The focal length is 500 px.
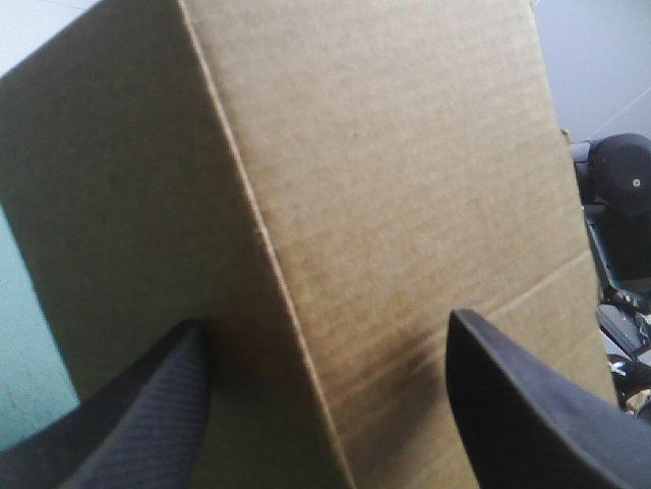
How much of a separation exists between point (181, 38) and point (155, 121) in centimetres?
1.9

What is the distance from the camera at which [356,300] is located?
0.11 meters

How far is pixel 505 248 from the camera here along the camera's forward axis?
14.6 cm

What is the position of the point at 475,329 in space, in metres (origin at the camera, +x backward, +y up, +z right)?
(-0.103, -0.023, 0.031)

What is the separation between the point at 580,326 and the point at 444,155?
8.2cm

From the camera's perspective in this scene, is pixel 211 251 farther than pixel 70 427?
Yes

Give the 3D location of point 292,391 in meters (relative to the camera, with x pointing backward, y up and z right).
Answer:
(-0.107, -0.037, -0.006)

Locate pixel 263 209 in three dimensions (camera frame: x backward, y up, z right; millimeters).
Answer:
(-101, 2, -12)

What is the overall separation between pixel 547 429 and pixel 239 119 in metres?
0.07

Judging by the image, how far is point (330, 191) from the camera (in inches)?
4.36

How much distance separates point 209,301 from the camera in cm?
11.3

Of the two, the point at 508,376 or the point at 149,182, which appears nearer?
the point at 508,376

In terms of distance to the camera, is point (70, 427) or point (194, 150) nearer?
point (70, 427)

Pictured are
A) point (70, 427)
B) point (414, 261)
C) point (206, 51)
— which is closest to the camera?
point (70, 427)

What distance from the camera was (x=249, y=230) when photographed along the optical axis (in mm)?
101

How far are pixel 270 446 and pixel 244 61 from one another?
85 millimetres

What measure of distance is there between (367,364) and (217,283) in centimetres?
3.8

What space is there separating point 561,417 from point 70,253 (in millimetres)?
122

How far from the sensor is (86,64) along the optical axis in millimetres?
114

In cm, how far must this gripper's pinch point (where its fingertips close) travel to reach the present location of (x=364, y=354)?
1.1

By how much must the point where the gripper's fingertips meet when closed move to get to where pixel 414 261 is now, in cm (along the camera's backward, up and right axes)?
(-0.5, 2.1, 2.2)

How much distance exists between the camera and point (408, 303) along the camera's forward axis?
0.12 meters

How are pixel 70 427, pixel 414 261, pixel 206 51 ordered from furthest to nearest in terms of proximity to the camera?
pixel 414 261 → pixel 206 51 → pixel 70 427

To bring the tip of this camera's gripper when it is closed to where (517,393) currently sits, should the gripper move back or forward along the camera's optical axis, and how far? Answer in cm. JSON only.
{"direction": "back", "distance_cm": 3.8}

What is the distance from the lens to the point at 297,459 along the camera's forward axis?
0.11 m

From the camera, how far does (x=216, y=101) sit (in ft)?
0.32

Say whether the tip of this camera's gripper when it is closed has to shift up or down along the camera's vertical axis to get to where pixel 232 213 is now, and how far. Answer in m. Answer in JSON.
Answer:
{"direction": "up", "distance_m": 0.033}
